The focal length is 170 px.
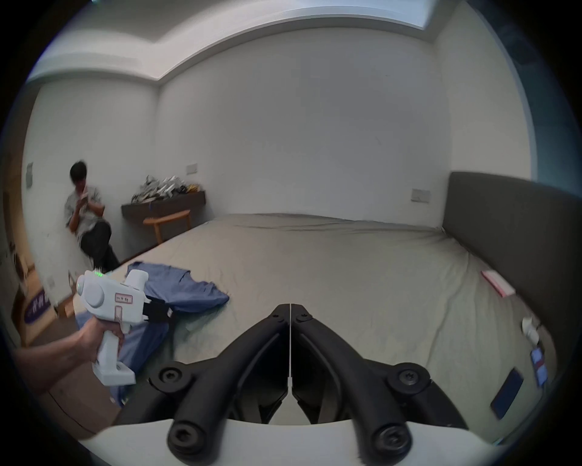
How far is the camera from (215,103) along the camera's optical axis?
4.171 feet

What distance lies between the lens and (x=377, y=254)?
750mm

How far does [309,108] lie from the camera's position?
1.12m

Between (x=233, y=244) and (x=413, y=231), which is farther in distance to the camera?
(x=413, y=231)

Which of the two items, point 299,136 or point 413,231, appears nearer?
point 413,231

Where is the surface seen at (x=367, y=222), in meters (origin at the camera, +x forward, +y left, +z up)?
(1.251, -0.591, 0.087)

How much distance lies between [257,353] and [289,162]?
54.80 inches

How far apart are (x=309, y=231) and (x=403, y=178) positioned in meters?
0.85

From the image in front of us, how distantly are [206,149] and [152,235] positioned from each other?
1.37 metres

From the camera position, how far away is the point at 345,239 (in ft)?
3.10

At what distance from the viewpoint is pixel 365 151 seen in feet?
3.69

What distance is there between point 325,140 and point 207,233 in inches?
43.25

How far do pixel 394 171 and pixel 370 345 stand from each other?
1231 millimetres

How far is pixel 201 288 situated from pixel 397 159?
145.5cm

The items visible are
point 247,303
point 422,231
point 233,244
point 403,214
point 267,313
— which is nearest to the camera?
point 267,313

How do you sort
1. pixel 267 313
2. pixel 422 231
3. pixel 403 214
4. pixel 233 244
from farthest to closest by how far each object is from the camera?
pixel 403 214, pixel 422 231, pixel 233 244, pixel 267 313

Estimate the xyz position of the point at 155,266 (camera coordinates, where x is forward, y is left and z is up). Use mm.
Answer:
(654, 658, -158)

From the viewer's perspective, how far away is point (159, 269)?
24.92 inches

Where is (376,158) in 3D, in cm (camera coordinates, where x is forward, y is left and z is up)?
(111.8, -64.0, 56.4)

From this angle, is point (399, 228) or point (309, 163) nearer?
point (399, 228)

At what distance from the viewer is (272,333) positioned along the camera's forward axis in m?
0.08

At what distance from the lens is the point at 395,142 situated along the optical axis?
40.57 inches

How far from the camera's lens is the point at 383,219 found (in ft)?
4.09
